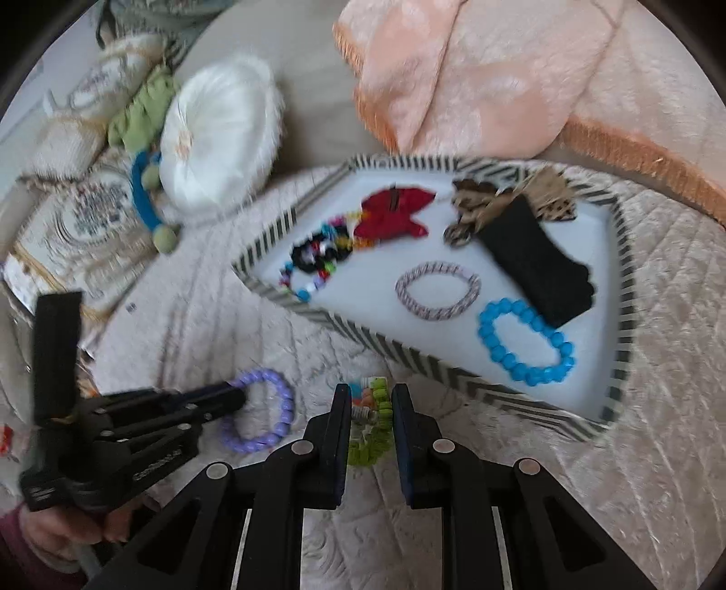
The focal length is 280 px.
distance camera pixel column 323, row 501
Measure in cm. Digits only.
6.4
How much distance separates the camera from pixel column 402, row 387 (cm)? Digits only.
11.5
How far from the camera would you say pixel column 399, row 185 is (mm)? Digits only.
320
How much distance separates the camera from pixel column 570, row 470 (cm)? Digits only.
10.8
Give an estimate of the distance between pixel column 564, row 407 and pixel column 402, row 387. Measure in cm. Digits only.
10.5
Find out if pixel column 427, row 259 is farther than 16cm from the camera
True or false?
True.
